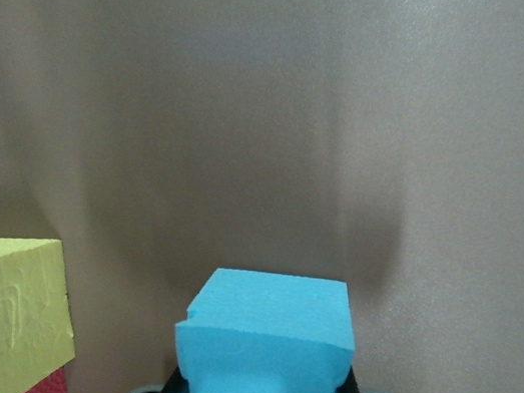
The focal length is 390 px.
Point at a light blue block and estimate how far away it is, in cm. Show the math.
Position in the image: (265, 340)
Opposite edges: (180, 369), (349, 369)
Span in pixels = 349 - 180 = 169 px
Actual span ≈ 5.5 cm
Distance = focal length × actual span / span in pixels = 390 × 5.5 / 169 = 12.7 cm
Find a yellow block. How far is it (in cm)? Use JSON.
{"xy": [20, 328], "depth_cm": 16.6}
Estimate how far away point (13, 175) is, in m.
0.187
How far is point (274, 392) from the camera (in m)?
0.126
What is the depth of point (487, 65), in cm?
15.5
